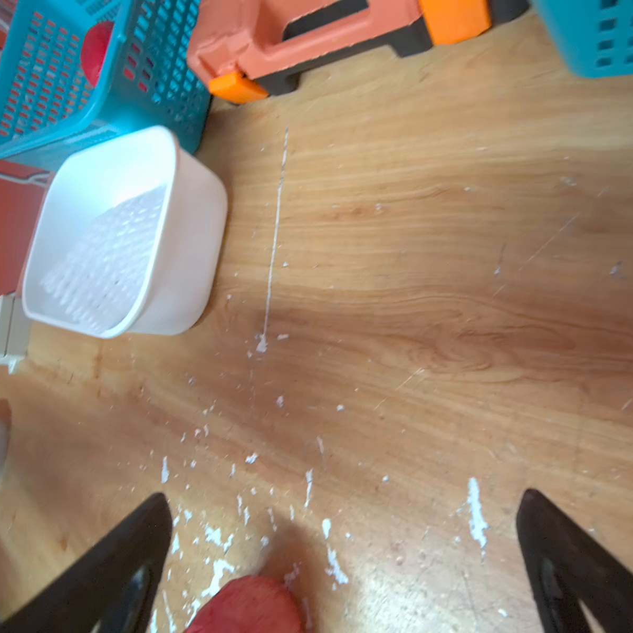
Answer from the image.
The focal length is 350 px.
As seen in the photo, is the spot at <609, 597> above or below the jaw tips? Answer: In the photo, the spot at <609, 597> is below the jaw tips.
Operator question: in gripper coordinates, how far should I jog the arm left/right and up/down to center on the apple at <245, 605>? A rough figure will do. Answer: Move 6 centimeters to the left and 14 centimeters down.
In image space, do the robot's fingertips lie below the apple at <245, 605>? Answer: No.
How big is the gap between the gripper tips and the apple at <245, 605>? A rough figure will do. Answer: 16 centimeters, roughly.
